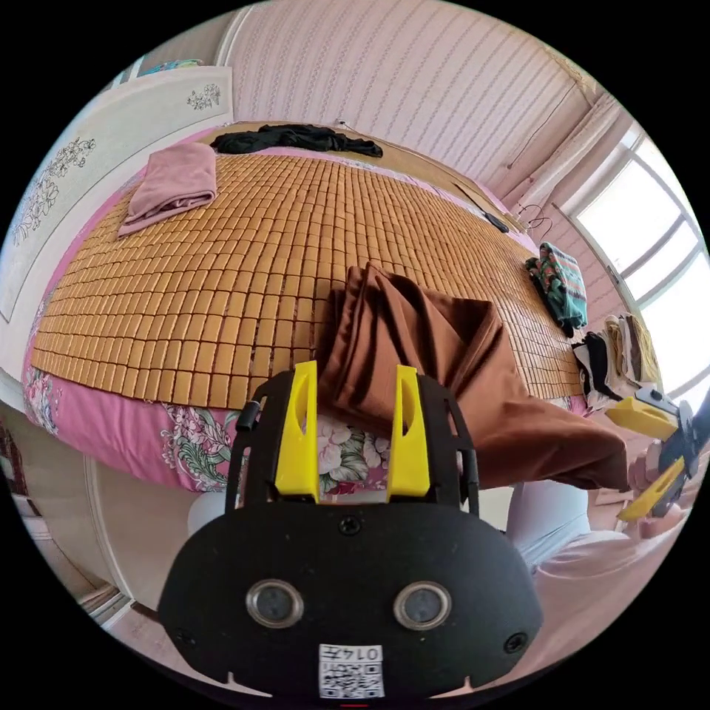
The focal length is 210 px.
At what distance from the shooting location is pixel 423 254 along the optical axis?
413 mm

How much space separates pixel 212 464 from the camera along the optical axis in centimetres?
18.2

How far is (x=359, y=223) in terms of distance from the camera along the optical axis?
390 millimetres

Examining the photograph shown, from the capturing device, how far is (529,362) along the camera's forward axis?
1.283 feet

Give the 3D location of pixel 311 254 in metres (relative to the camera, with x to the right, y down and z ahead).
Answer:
(-0.072, -0.176, 0.310)

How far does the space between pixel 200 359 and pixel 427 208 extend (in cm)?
71.8

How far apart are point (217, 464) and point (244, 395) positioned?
3.38 inches

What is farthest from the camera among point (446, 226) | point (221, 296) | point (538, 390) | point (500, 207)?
point (500, 207)

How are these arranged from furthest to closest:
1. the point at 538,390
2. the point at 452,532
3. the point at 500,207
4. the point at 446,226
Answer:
the point at 500,207 > the point at 446,226 > the point at 538,390 > the point at 452,532

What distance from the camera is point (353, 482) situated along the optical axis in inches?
8.98

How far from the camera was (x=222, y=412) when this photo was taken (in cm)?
19.8

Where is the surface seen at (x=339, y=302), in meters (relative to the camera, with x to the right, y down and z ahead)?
(-0.022, -0.079, 0.273)

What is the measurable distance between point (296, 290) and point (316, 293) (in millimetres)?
29

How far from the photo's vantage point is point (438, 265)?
1.367ft

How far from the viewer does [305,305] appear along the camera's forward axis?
0.270 metres

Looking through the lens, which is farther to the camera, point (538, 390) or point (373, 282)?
point (538, 390)

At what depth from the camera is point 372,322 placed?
0.245 meters

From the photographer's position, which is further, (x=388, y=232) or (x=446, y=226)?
(x=446, y=226)

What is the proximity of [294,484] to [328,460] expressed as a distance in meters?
0.171

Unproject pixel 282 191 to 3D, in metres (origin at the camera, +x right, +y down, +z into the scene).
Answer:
(-0.171, -0.393, 0.369)

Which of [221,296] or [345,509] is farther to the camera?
[221,296]

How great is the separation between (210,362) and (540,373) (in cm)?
65.3

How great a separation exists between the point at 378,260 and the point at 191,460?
41.2 centimetres
